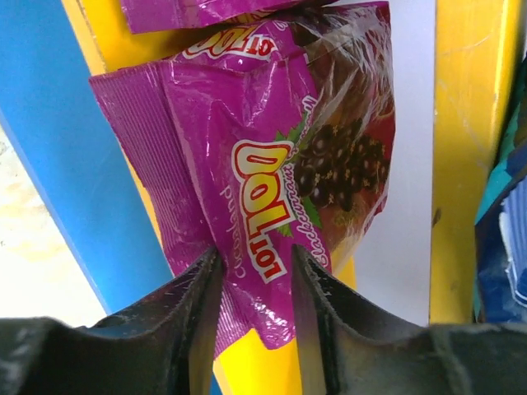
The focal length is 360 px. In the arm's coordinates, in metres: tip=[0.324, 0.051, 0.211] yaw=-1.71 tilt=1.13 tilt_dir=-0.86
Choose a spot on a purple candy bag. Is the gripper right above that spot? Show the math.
Purple candy bag: pixel (252, 119)
Going straight down, the gripper lands at: (45, 208)
Offset right in the image ≈ -0.023 m, after correcting for the viewing angle (in raw pixels, the point is right of the landing spot)
Offset up in the image ≈ 0.050 m
Image right, in the arm's axes = (cos(yaw), sin(yaw)) = (cos(-1.71), sin(-1.71)) = (-0.139, -0.990)
Image up, in the arm's axes = (-sin(yaw), cos(yaw)) = (0.990, -0.139)
Move = offset right × image right + offset up × image up = -0.023 × (-0.139, -0.990) + 0.050 × (0.990, -0.139) = (0.053, 0.016) m
New position = tip + move = (0.324, 0.051) + (0.053, 0.016) = (0.377, 0.067) m
Length of the move = √(0.053² + 0.016²) = 0.055 m
Lined up (within 0.02 m)? 0.055 ≥ 0.02, so no
